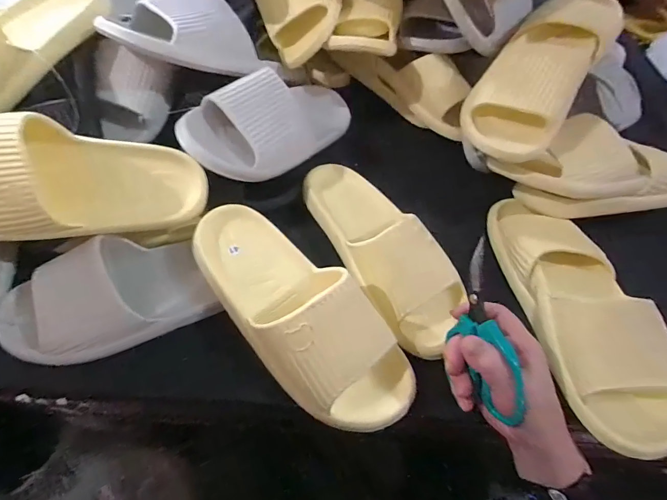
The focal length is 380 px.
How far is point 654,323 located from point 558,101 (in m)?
0.243

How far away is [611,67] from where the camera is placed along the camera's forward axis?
23.87 inches

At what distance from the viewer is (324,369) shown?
1.067 feet

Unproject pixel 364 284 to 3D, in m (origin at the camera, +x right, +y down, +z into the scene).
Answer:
(0.032, 0.036, 0.410)

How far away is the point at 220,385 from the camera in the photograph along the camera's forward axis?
68.3cm

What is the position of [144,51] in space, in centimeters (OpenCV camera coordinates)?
(-21.5, -22.6, 41.8)

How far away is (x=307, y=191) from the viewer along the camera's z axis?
47.4cm

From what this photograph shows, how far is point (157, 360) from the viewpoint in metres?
0.684

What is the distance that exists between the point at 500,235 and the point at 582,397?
0.195 metres

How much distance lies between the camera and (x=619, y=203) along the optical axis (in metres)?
0.459

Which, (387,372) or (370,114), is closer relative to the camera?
(387,372)

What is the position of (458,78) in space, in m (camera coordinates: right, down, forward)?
(0.175, -0.244, 0.550)

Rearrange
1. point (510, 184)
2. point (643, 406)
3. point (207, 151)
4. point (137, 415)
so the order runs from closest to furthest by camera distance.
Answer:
point (643, 406)
point (207, 151)
point (510, 184)
point (137, 415)

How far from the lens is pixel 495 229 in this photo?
0.478m

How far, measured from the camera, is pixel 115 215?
356 mm

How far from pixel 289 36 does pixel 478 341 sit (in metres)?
0.448

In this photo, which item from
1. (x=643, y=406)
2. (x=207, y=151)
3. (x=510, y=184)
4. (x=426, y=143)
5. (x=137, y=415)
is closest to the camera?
(x=643, y=406)

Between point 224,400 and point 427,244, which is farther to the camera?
point 224,400

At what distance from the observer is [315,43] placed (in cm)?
49.2

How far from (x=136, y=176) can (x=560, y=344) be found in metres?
0.431

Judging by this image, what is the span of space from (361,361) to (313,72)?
0.487 meters

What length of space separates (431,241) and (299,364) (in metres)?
0.200

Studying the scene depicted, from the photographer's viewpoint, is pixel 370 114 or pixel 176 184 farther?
pixel 370 114
